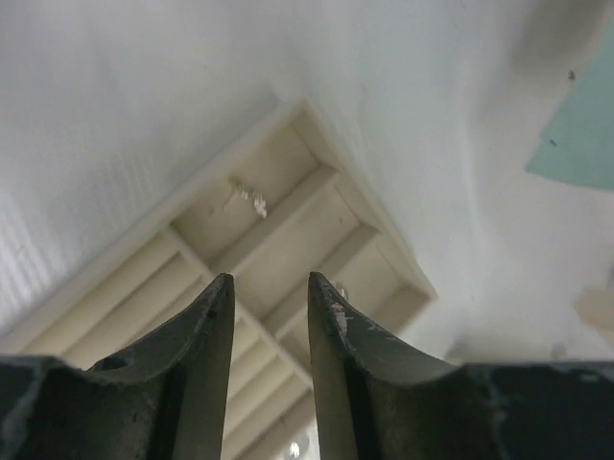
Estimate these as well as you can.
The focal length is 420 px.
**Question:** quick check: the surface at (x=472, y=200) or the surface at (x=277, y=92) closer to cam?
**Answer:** The surface at (x=277, y=92)

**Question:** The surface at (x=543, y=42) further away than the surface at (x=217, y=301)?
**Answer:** Yes

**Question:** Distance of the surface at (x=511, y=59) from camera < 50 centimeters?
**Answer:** Yes

